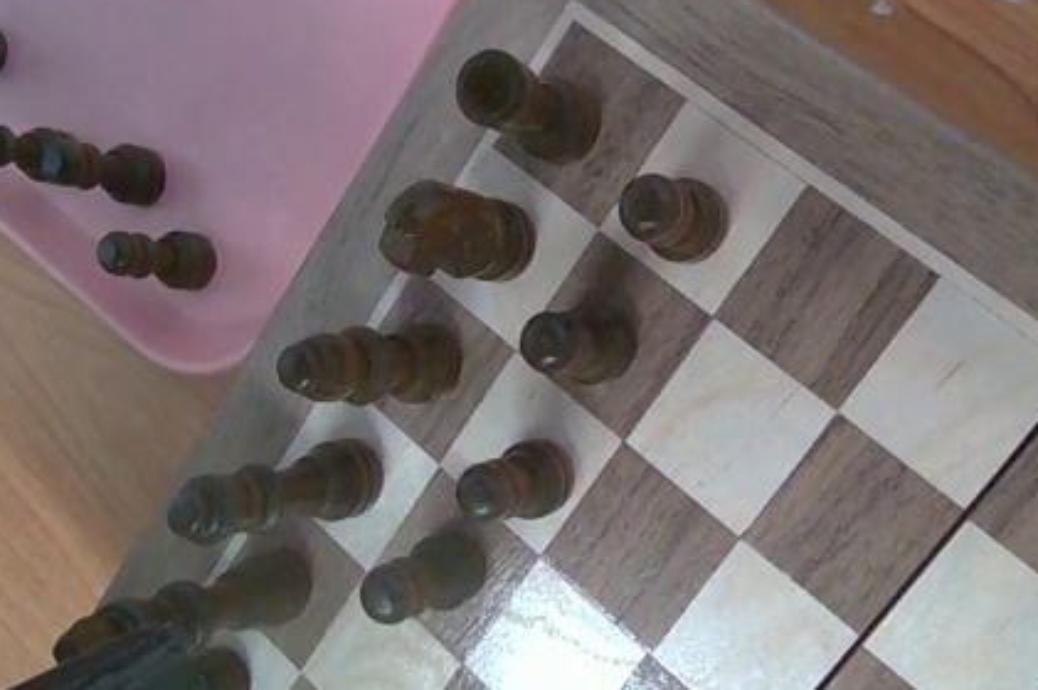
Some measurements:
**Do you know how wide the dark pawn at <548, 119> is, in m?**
Roughly 0.011 m.

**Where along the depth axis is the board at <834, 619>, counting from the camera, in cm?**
Depth: 18.0 cm.

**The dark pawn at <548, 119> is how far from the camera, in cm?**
The depth is 18.0 cm.

